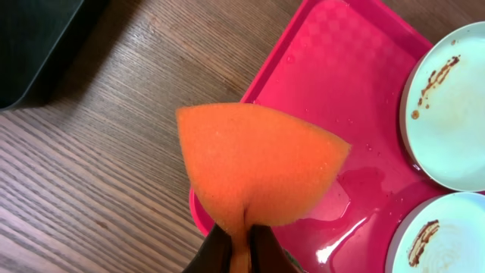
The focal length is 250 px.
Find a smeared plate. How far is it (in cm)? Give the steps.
Pixel: (443, 95)
Edge pixels: (442, 40), (442, 184)
Span in pixels = 184 - 40 = 144 px
Actual span ≈ 16.2 cm
Depth = focal length × actual span / span in pixels = 250 × 16.2 / 144 = 28.1 cm
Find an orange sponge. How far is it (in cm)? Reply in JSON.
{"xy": [263, 159], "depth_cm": 9.5}
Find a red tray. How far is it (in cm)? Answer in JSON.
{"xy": [347, 52], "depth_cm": 27.1}
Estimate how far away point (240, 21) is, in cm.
25.0
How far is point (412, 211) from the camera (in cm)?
28.4
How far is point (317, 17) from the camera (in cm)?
26.4
